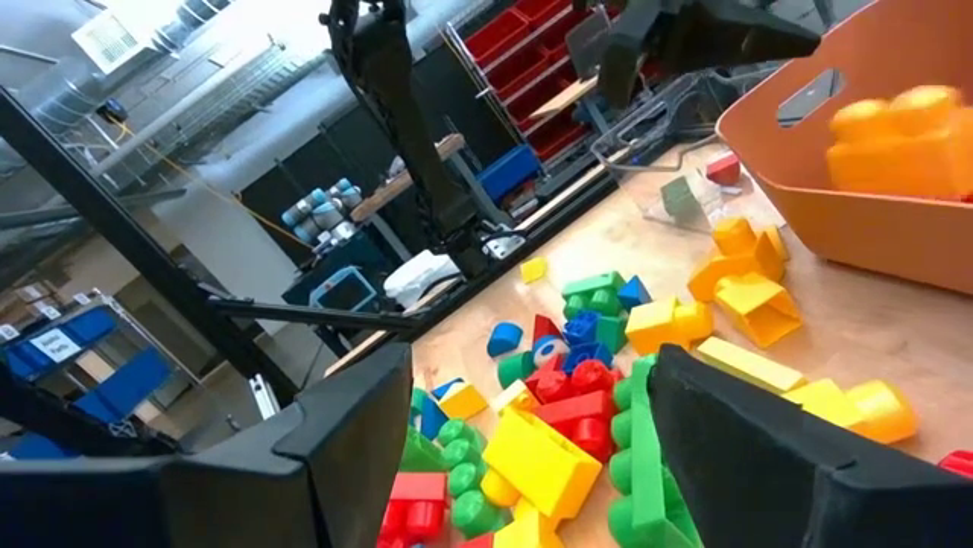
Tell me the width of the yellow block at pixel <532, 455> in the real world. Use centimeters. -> 4.1 cm
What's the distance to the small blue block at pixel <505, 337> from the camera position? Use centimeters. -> Somewhere near 54.5 cm.
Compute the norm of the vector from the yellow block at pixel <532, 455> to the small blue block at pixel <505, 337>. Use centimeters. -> My estimate is 24.1 cm.
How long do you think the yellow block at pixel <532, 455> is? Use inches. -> I'd put the yellow block at pixel <532, 455> at 2.9 in.
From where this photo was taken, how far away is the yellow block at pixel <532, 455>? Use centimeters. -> Maybe 30.8 cm.
